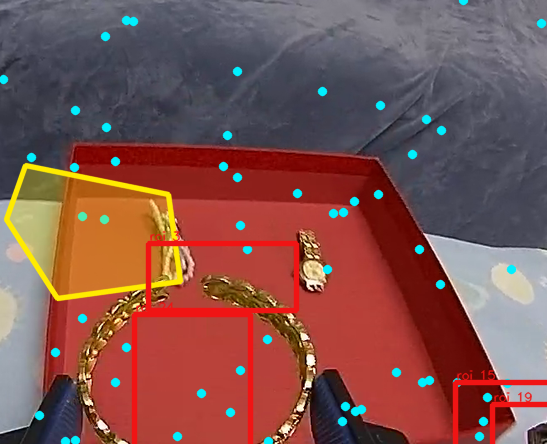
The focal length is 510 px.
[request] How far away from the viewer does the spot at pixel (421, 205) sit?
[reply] 89.8 cm
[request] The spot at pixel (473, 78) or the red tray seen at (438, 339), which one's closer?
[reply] The red tray seen at (438, 339)
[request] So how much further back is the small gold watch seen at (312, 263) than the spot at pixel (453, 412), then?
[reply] 6.4 cm
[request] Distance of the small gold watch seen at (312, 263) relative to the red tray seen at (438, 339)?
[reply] 10.3 cm
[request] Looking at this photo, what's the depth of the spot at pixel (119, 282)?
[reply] 32.3 cm
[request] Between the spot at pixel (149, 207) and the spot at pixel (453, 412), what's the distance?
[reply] 24.8 cm
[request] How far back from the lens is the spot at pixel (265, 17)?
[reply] 77.5 cm
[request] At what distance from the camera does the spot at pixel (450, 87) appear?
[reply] 84.3 cm
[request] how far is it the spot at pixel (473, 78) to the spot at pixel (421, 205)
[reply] 24.9 cm
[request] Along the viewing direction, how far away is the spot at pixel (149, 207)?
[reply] 35.6 cm
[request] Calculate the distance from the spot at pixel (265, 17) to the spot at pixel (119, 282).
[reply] 58.8 cm
